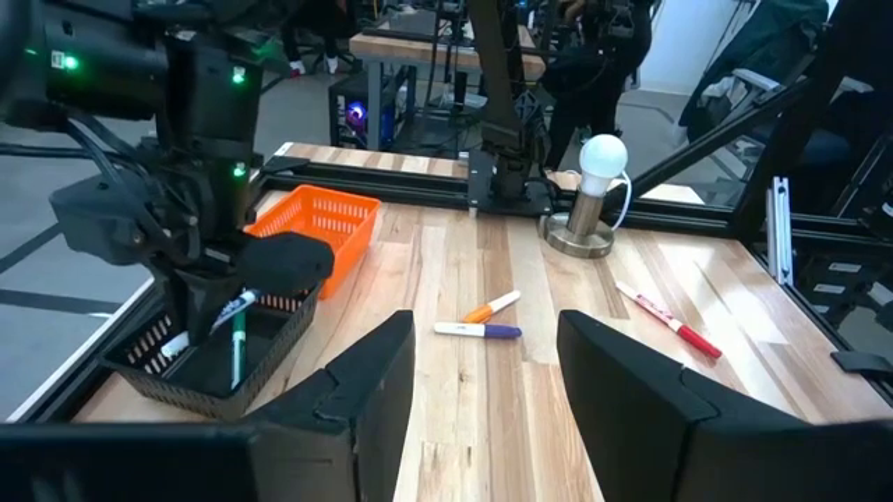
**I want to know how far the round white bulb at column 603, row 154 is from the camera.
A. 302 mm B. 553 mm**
B

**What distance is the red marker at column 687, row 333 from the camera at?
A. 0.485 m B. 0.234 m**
A

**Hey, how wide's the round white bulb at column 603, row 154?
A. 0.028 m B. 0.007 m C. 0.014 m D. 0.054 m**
D

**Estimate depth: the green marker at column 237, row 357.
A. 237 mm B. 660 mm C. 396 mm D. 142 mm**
C

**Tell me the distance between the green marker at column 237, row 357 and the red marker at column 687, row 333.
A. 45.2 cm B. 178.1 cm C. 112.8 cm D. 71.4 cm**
A

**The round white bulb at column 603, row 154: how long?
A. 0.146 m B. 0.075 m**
B

